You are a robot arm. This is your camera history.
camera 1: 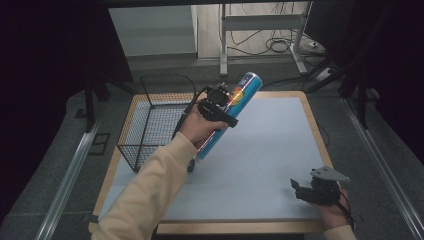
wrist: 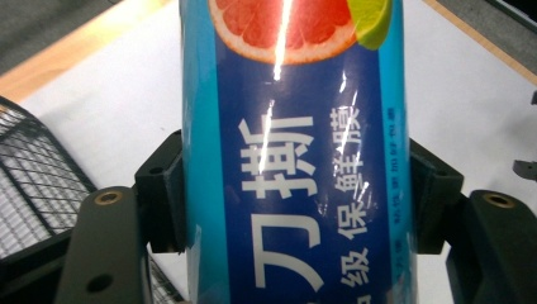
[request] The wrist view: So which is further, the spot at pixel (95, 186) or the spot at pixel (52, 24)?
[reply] The spot at pixel (52, 24)
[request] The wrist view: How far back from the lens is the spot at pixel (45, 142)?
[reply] Roughly 27.7cm
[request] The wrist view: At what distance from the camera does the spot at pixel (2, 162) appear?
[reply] Roughly 26.7cm
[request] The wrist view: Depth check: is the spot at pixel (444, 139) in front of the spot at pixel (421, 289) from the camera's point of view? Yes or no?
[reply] No
